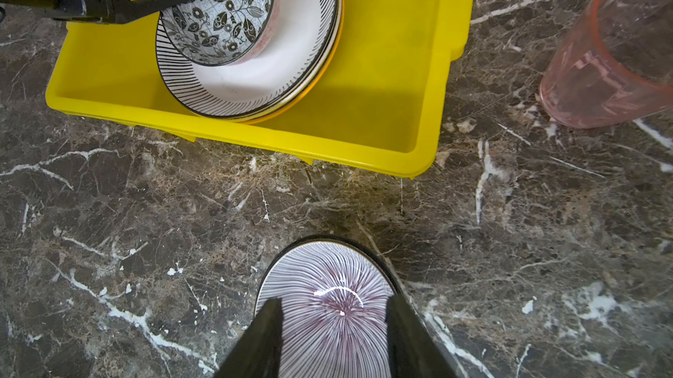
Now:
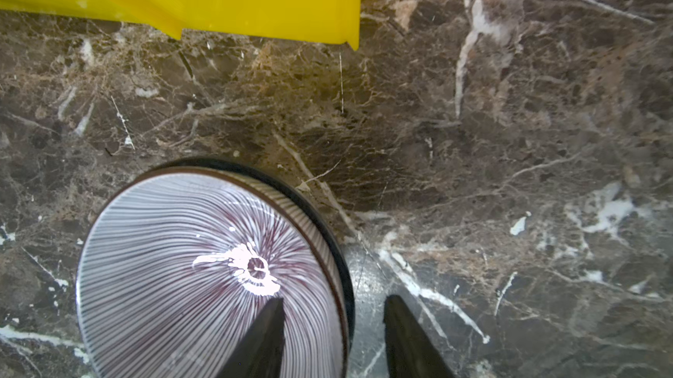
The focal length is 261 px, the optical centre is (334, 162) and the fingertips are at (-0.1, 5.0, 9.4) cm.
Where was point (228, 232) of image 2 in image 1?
[327, 282]
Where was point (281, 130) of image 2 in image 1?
[361, 220]
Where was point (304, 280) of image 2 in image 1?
[375, 321]
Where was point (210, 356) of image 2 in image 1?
[303, 377]
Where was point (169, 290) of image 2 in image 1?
[287, 316]
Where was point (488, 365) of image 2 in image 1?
out of view
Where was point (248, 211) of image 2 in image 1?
[345, 269]
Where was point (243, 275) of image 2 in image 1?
[333, 313]
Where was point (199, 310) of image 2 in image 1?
[302, 335]
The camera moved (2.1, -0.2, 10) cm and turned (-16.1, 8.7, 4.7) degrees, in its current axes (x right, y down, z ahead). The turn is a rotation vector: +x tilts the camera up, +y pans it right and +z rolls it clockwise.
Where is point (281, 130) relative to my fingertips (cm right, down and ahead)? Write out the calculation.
In image 1: (361, 220)
Lens distortion: small
Without the rotation = (361, 220) rotated by (16.1, -8.7, -4.7) degrees = (322, 145)
Disparity in x = 322 - 281 = 41 px
Pixels from centre = 322 - 334 = -12 px
Depth = (focal length × move right - pixels from centre × move ahead) / disparity = (261 × 2.1 - (-12) × 10) / 41 = (548.1 - (-120)) / 41 = 668.1 / 41 = 16.3 cm
Right of the camera = (x - centre x) × depth / focal length = (281 - 334) × 16.3 / 261 = -3.3 cm
Down from the camera = (y - centre y) × depth / focal length = (130 - 162) × 16.3 / 261 = -2.0 cm
Offset = (right, down, depth) - fingertips = (-3.3, -2.0, 16.3) - (-0.1, 5.0, 9.4) = (-3.2, -7.0, 6.9) cm
Is that point where the fingertips would close? no
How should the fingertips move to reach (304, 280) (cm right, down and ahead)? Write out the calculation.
In image 1: (375, 321)
Lens distortion: small, but non-square pixels can throw off triangulation
Depth ≈ 12.7 cm
Right of the camera ≈ -1.5 cm
Down from the camera ≈ 5.4 cm
Offset = (right, down, depth) - fingertips = (-1.5, 5.4, 12.7) - (-0.1, 5.0, 9.4) = (-1.4, 0.4, 3.3) cm
Is that point where the fingertips would close? no
